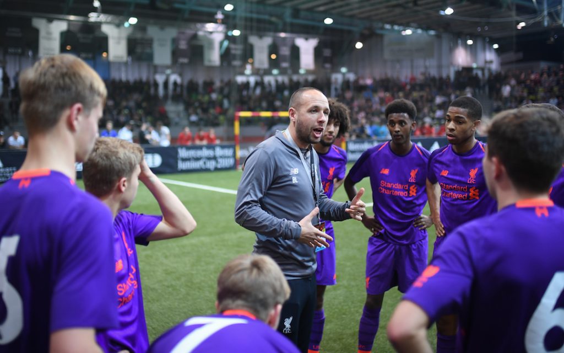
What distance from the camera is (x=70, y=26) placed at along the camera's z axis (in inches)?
956

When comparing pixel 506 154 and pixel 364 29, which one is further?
pixel 364 29

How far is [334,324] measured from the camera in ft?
16.5

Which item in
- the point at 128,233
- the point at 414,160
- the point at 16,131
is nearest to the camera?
the point at 128,233

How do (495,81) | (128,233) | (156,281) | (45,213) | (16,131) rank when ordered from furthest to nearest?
(495,81)
(16,131)
(156,281)
(128,233)
(45,213)

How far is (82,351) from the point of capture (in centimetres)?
138

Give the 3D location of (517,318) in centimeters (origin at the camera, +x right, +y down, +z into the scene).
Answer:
(80, 48, 166)

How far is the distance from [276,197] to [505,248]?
188cm

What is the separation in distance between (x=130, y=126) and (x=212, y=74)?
8.83m

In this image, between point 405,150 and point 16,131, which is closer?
point 405,150

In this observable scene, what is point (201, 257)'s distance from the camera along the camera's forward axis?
757 cm

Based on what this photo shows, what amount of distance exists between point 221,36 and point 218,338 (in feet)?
92.7

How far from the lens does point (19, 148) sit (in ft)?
63.4

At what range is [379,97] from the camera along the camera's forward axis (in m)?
31.7

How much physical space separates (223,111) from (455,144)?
88.8 ft

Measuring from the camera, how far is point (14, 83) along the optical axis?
24.6 metres

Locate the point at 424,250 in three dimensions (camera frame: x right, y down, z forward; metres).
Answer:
(1.27, 0.66, 4.39)

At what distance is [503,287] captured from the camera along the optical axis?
1622mm

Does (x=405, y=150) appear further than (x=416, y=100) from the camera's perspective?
No

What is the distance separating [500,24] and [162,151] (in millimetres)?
18021

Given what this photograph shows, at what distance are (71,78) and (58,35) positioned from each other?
25.1m

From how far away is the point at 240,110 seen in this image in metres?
28.6

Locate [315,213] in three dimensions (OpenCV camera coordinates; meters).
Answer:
(0.21, 0.23, 3.06)
